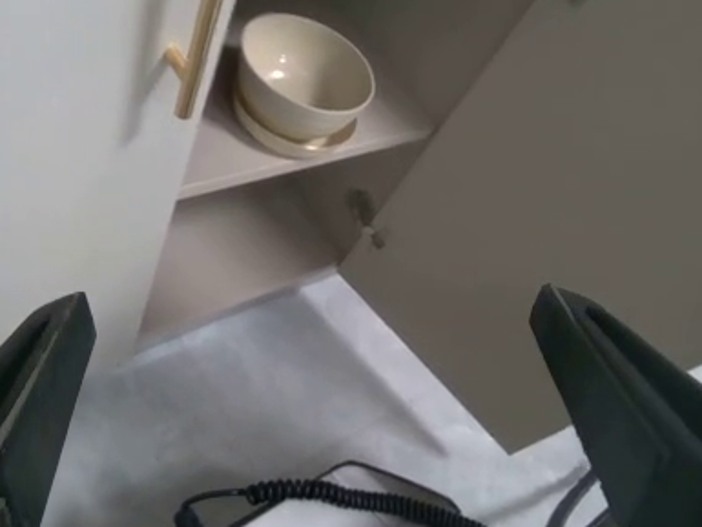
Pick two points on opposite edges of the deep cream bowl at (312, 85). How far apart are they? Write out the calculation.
Actual size: about 14.1 cm
Endpoints: (241, 50), (360, 109)
Apparent size = sqrt((360 - 241)^2 + (109 - 50)^2) = 133 px
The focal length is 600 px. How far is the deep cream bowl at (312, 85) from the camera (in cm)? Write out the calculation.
Depth = focal length * actual size / apparent size = 600 * 14.1 / 133 = 63.6 cm
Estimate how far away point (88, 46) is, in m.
0.340
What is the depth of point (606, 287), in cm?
69.8
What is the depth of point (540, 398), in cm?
83.0
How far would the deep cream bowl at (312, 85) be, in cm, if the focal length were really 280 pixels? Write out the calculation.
Depth = focal length * actual size / apparent size = 280 * 14.1 / 133 = 29.7 cm
